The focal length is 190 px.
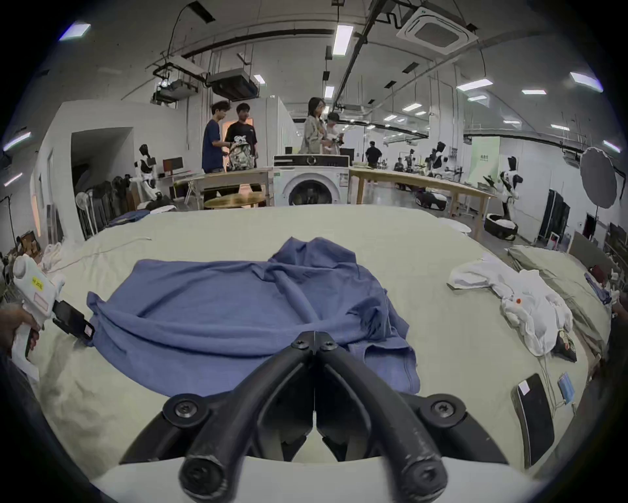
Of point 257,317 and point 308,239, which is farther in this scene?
point 308,239

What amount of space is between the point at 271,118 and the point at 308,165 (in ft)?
17.677

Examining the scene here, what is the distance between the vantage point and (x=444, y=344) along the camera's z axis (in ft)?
0.718

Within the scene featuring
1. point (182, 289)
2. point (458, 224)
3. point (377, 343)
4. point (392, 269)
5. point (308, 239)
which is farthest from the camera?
point (458, 224)

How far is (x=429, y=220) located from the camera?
2.521 feet

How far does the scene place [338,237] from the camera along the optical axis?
56.1cm

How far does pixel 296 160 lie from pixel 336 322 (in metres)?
1.298

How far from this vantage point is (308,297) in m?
0.325

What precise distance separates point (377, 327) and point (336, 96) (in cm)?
843.1

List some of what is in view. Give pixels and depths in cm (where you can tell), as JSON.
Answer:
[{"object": "shirt", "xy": [211, 305], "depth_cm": 29.8}, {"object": "white garment", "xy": [522, 299]}]

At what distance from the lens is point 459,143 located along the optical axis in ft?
13.969

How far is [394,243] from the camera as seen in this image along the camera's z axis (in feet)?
1.740

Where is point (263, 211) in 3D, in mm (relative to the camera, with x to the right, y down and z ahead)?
(-235, -184, 827)

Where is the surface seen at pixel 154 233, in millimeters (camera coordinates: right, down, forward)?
(-665, -75, 587)

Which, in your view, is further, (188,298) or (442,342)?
(188,298)

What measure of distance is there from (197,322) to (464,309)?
1.624 ft

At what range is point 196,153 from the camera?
4594mm

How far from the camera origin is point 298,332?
10.26 inches
